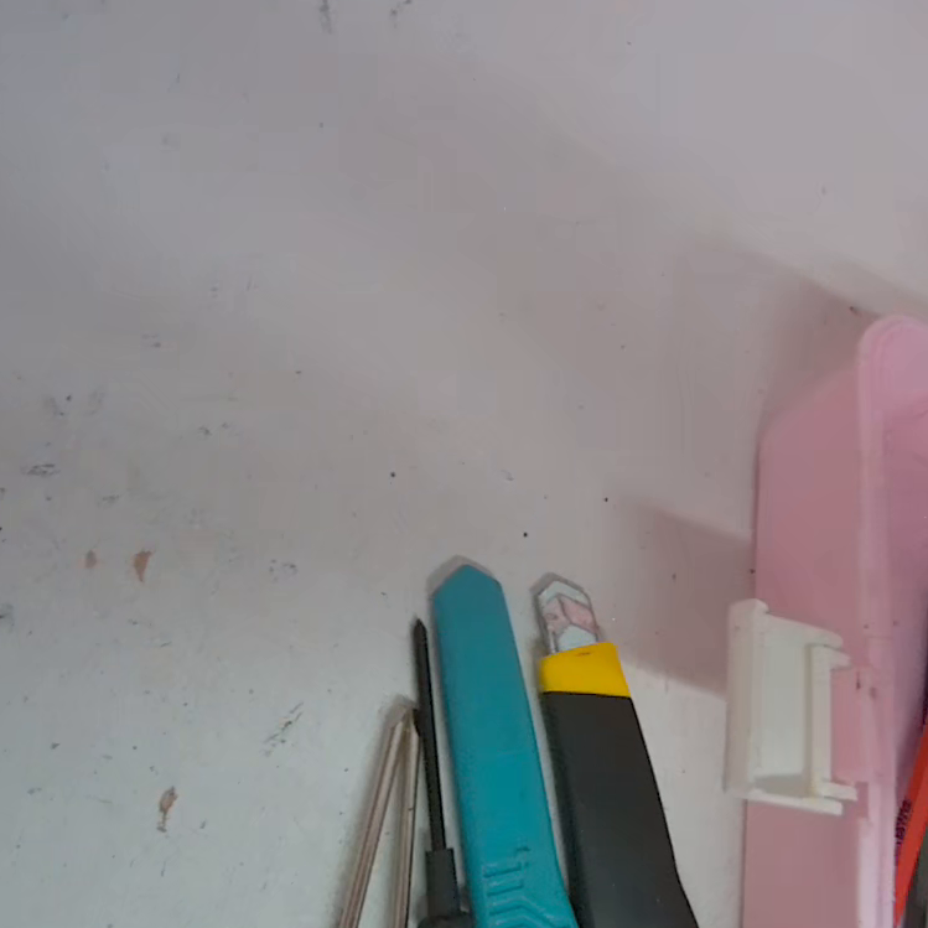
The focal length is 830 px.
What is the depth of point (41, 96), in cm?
25.1
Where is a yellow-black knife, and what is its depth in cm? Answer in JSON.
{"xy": [622, 857], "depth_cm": 26.4}
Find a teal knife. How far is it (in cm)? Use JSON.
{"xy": [508, 834], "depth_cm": 25.2}
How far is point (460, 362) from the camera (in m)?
0.292
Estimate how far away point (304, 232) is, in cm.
27.7
